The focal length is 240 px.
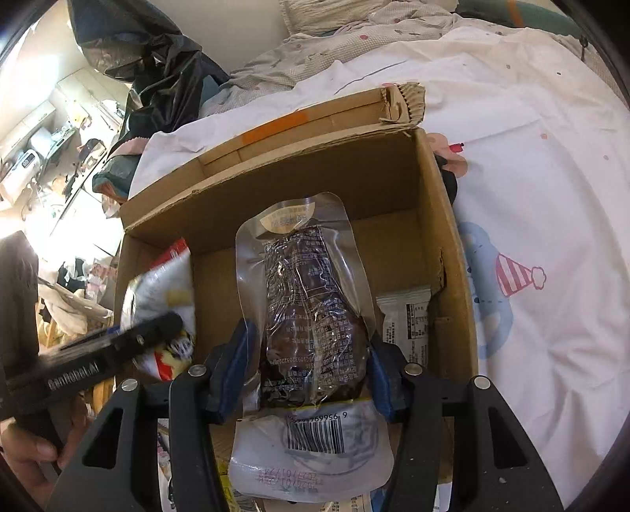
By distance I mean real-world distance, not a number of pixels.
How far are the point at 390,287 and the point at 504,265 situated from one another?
0.104 meters

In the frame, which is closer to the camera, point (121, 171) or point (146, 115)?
point (121, 171)

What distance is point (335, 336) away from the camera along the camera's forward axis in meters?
0.095

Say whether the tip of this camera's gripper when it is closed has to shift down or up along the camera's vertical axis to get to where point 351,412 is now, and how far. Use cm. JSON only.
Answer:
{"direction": "down", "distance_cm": 2.4}

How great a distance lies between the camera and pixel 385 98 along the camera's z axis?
231 mm

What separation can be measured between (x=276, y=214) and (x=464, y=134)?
271 mm

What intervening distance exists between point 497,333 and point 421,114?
0.161 meters

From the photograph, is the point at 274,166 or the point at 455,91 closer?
the point at 274,166

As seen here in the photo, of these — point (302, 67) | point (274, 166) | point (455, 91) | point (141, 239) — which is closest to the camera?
point (274, 166)

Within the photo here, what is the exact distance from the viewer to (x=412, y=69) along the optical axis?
0.361 metres

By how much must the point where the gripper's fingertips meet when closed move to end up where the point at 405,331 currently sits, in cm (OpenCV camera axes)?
(7.3, 1.5, 3.5)

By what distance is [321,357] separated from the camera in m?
0.093

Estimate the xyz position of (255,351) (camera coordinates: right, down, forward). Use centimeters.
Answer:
(-2.3, 4.1, 10.5)

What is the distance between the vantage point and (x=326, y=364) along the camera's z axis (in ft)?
0.299

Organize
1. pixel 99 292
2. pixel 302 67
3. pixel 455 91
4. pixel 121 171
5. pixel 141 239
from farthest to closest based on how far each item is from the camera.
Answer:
pixel 99 292 → pixel 302 67 → pixel 121 171 → pixel 455 91 → pixel 141 239

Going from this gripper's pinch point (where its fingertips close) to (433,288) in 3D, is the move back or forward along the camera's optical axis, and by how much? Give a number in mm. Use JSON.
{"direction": "forward", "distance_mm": 31}

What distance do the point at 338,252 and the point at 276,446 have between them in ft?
0.322

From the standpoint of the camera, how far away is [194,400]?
0.060 m

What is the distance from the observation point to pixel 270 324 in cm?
10.8

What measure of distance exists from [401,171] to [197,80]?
724 millimetres

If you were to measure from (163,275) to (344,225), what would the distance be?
0.129 metres

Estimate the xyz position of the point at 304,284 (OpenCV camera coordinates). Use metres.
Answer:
(0.000, 0.010, 0.111)

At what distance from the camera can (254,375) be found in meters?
0.099

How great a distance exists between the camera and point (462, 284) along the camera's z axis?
0.085 m

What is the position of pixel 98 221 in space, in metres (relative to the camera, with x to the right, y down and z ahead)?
(-2.206, -0.429, 1.858)

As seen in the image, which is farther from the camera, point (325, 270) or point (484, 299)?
point (484, 299)

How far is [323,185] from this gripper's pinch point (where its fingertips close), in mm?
97
